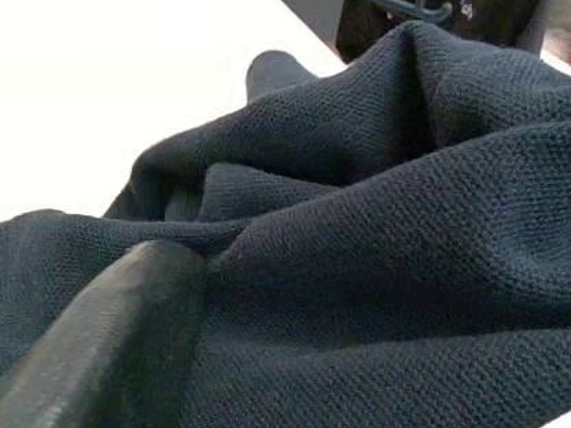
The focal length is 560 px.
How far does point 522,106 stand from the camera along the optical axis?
0.227 ft

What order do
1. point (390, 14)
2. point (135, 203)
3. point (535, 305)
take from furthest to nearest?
point (390, 14)
point (135, 203)
point (535, 305)

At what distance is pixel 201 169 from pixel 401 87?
0.163ft

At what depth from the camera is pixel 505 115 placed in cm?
7.0

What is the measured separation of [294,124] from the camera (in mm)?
106

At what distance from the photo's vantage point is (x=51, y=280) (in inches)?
4.17

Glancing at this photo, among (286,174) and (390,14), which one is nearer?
(286,174)

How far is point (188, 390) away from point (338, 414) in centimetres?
2.6

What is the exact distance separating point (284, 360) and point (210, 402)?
0.039 ft

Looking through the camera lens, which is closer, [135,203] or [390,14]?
[135,203]

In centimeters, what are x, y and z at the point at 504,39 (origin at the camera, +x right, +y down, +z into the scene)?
(26.0, -20.8, 64.3)

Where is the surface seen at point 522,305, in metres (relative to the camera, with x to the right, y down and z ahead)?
(0.028, 0.011, 0.063)

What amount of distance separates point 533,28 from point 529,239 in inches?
25.34

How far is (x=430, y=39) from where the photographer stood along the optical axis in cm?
9.2

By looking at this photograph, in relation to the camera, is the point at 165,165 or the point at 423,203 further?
the point at 165,165

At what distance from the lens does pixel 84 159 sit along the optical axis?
9.51 inches

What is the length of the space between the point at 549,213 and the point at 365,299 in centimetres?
2.8

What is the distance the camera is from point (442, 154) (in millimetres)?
67

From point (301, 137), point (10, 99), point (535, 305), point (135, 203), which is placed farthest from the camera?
point (10, 99)

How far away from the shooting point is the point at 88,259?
0.11 metres

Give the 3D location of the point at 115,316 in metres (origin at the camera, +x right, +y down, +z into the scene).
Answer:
(-0.021, 0.013, 0.070)

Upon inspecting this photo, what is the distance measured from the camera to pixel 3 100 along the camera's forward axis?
0.27 metres
